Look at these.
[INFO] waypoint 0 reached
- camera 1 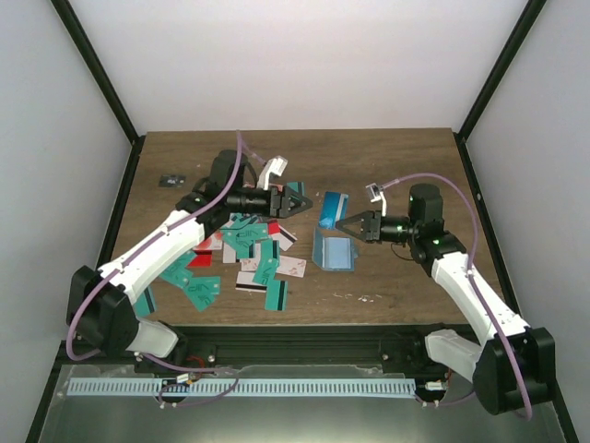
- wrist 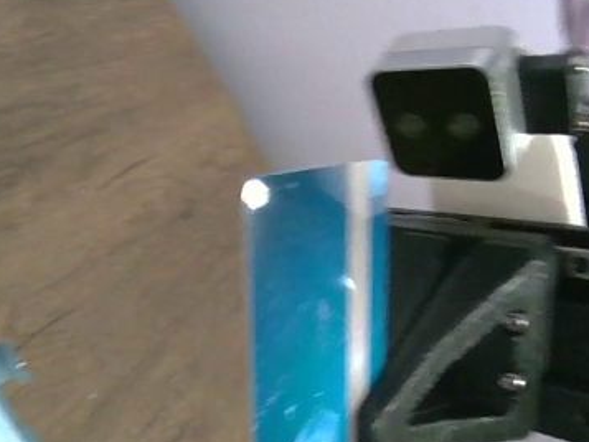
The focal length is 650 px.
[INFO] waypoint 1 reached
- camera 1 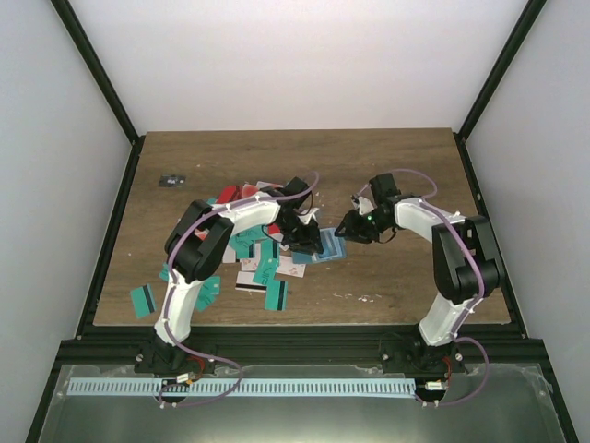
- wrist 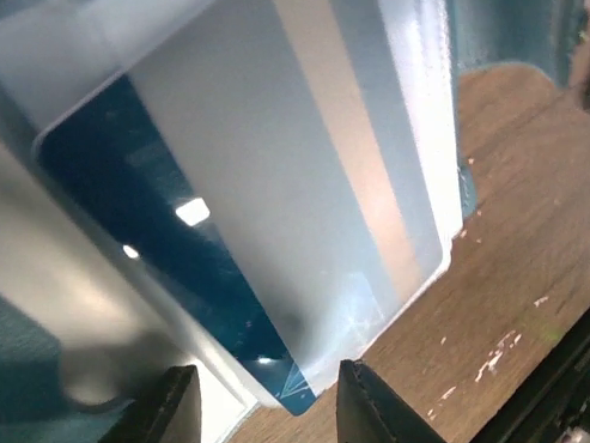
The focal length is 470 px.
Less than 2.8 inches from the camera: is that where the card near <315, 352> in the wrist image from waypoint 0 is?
No

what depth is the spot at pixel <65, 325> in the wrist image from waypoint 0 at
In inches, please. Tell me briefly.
Looks like 15.7 inches.

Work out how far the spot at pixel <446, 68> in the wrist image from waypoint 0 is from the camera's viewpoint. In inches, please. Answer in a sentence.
I'd say 7.6 inches.

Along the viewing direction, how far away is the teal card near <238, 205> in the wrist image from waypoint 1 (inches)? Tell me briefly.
3.2 inches from the camera.

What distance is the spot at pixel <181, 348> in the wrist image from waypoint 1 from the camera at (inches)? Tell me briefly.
Looks like 3.6 inches.

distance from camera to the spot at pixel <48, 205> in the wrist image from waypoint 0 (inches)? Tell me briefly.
Looks like 16.9 inches.

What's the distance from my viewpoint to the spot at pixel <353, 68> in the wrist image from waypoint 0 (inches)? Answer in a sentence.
The spot at pixel <353, 68> in the wrist image from waypoint 0 sits about 26.6 inches away.

